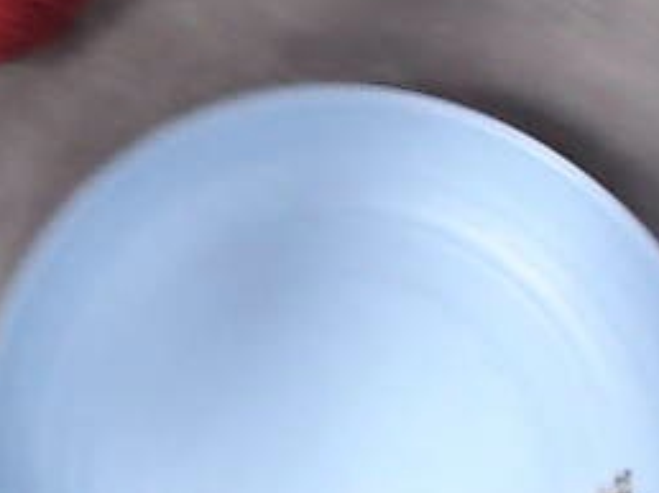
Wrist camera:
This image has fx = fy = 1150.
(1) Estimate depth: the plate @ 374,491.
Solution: The depth is 30.5 cm.
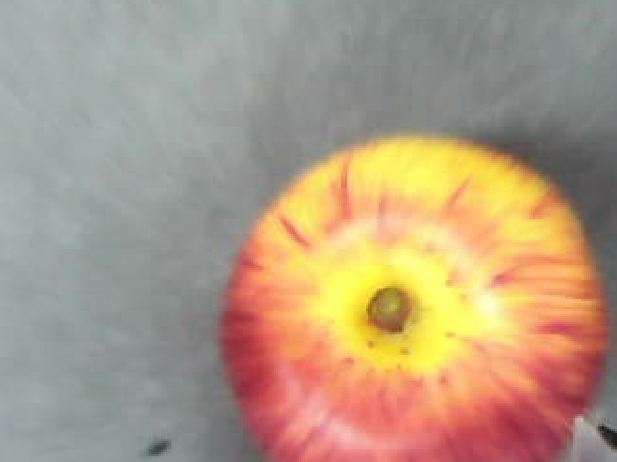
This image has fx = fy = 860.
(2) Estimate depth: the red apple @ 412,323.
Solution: The depth is 14.3 cm.
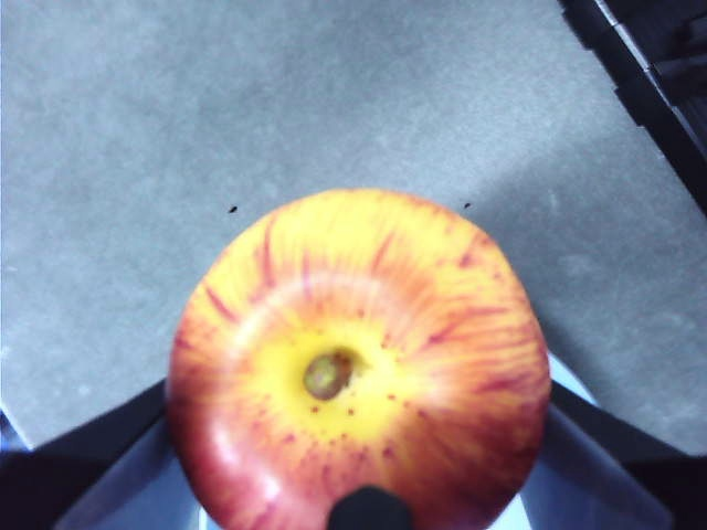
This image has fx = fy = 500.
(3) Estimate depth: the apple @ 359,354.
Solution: The depth is 8.7 cm.
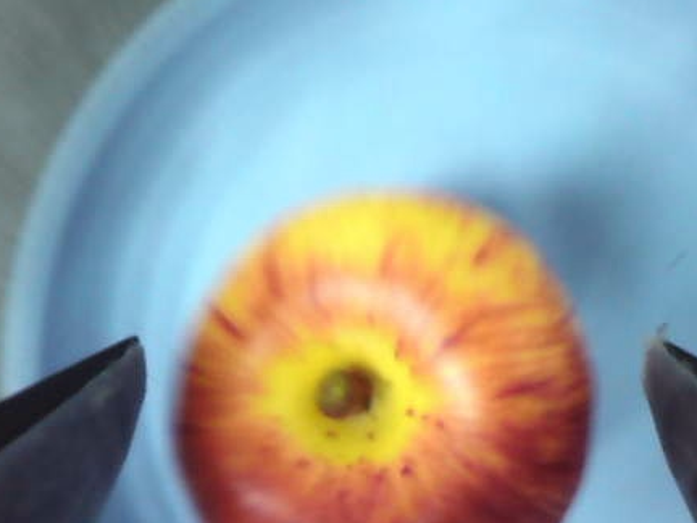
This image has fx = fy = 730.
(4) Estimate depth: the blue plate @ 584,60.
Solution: The depth is 17.3 cm.
